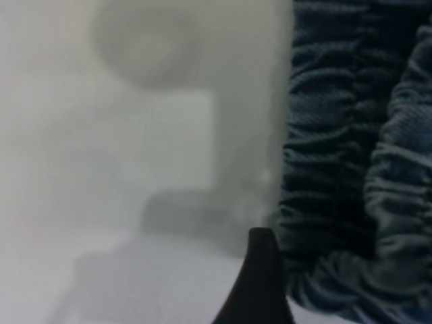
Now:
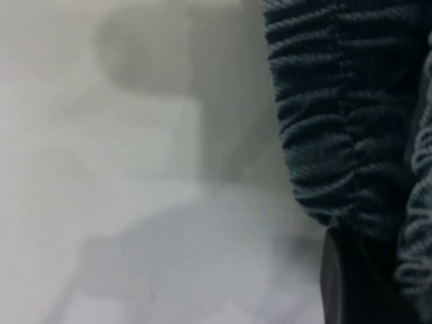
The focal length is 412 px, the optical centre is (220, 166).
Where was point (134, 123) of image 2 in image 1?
[132, 118]
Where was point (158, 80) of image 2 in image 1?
[160, 69]
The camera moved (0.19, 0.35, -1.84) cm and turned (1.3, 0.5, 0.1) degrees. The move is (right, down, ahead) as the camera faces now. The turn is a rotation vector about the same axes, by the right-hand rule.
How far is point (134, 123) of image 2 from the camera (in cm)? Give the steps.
Same point in image 1: (132, 118)
Lens distortion: small
Without the rotation = (132, 118) rotated by (-1.3, -0.5, -0.1) degrees = (128, 128)
Shift in x = 128 - 134 = -6 px, too small to triangulate
Depth by eye ≈ 14.8 cm
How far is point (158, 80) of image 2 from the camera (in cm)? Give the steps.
Same point in image 1: (160, 69)
Lens distortion: small
Without the rotation = (160, 69) rotated by (-1.3, -0.5, -0.1) degrees = (156, 79)
Shift in x = 156 - 158 = -2 px, too small to triangulate
Depth by eye ≈ 14.5 cm
